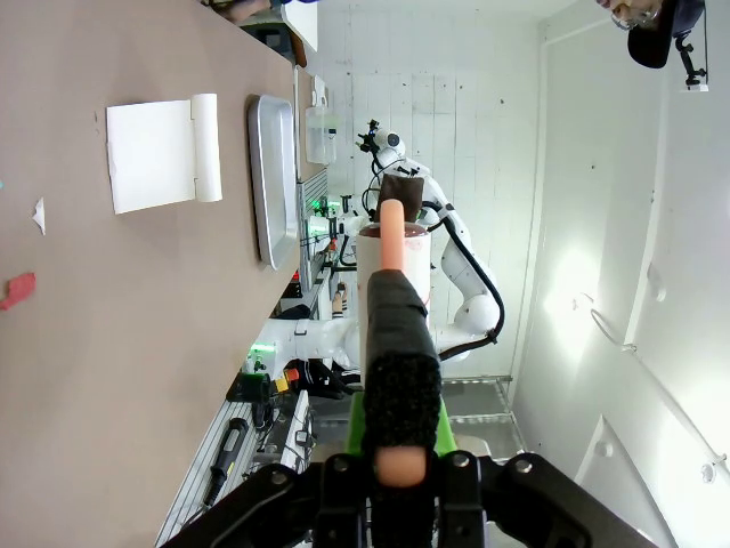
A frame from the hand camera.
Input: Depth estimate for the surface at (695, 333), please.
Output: Around 1612 mm
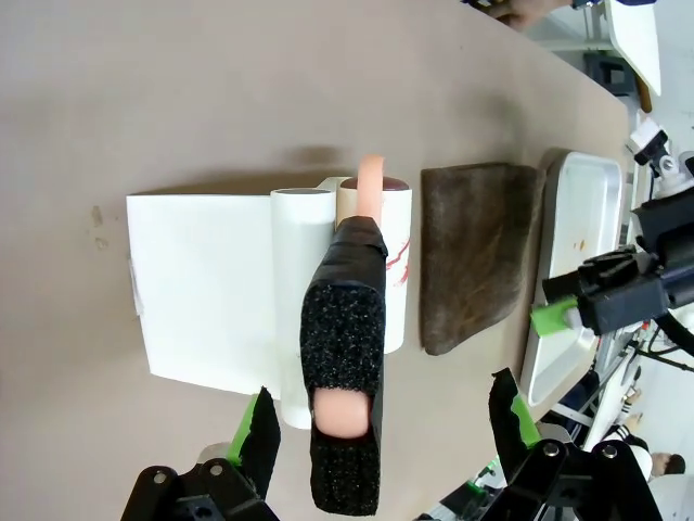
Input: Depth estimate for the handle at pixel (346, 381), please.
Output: Around 97 mm
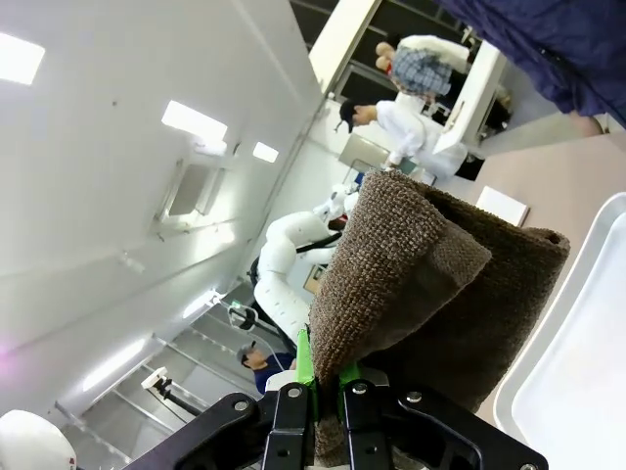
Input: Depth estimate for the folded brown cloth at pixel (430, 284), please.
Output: Around 101 mm
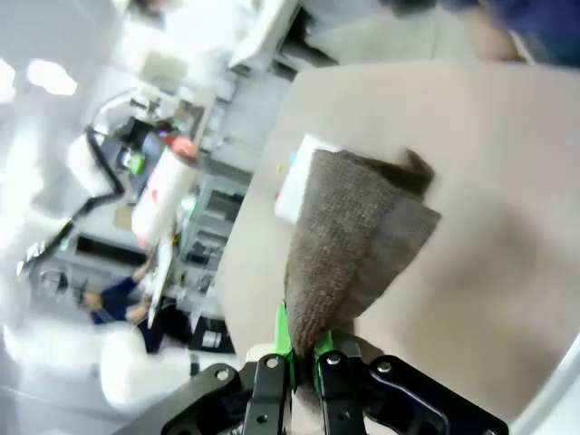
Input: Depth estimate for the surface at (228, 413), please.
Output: Around 89 mm
